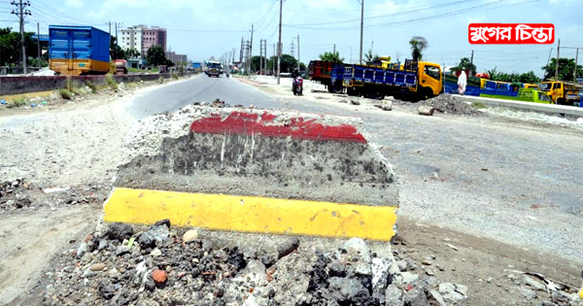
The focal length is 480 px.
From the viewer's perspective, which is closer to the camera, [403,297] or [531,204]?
[403,297]

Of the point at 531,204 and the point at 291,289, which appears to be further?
the point at 531,204

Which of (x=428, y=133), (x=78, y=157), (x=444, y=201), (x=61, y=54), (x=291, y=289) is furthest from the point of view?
(x=61, y=54)

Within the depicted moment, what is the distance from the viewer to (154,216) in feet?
12.5

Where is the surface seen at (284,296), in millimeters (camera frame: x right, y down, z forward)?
(-46, 915, 3039)

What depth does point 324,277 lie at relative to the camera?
10.4ft

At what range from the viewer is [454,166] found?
835cm

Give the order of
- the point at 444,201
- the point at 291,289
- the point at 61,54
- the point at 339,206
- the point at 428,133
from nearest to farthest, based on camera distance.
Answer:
the point at 291,289 → the point at 339,206 → the point at 444,201 → the point at 428,133 → the point at 61,54

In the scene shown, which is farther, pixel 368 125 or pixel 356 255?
pixel 368 125

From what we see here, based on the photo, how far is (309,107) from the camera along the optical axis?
20766mm

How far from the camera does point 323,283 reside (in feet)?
10.3

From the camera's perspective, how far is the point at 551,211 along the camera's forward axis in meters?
6.14

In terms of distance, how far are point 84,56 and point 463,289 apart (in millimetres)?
26234

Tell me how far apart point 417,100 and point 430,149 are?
1933 centimetres

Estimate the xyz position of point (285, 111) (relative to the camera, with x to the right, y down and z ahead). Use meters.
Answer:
(-0.06, -0.37, 4.28)

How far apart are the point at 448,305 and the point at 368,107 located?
63.3 feet

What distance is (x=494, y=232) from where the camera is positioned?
5082 millimetres

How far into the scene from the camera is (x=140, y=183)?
3918 mm

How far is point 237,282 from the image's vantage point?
321 cm

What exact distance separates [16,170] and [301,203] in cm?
519

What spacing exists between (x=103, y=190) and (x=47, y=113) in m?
7.91

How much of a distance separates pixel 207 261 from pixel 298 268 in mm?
645

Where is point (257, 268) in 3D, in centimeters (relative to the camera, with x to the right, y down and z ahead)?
(-23, 81, 333)
